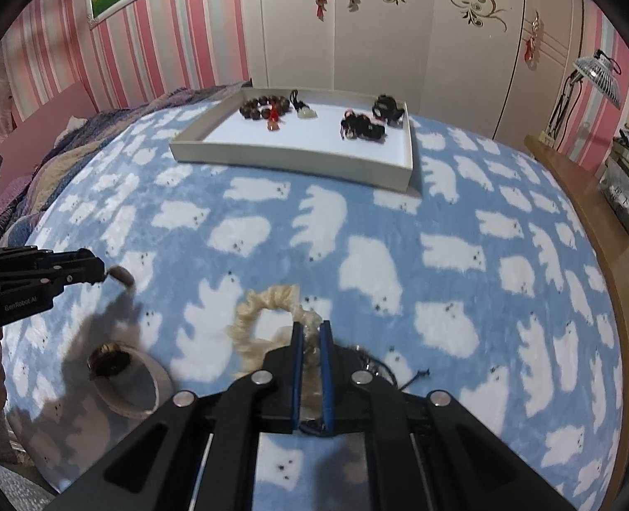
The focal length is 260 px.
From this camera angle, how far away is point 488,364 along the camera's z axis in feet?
0.52

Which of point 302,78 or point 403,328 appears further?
point 302,78

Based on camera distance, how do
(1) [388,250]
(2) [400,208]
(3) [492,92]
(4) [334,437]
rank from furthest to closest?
(3) [492,92] → (2) [400,208] → (1) [388,250] → (4) [334,437]

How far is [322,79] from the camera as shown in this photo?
0.94 metres

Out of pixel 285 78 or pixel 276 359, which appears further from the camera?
pixel 285 78

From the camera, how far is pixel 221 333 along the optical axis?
0.18 meters

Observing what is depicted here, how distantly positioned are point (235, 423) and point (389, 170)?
26.7 centimetres

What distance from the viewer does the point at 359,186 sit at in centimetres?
28.1

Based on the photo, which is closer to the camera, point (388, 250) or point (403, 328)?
point (403, 328)

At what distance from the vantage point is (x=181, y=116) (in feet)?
1.41

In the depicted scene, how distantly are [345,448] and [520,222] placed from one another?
0.33 metres

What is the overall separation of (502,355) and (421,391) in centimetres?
8.6

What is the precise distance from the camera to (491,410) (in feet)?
0.45

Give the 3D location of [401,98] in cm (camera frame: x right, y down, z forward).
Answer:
(39.0, -70.3, 93.9)

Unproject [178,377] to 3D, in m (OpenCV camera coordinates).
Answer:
(-0.102, 0.092, 0.156)

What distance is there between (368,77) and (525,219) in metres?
0.97

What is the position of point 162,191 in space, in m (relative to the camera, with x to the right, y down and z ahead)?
(-0.199, -0.086, 0.284)

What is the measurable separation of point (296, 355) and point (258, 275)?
0.13 m

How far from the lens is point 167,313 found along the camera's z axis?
0.19 metres

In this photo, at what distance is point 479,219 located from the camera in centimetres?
25.4

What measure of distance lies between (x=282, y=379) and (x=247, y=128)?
15.62 inches

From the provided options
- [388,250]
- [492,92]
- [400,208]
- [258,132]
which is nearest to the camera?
[388,250]

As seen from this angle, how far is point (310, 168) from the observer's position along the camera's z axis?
11.15 inches
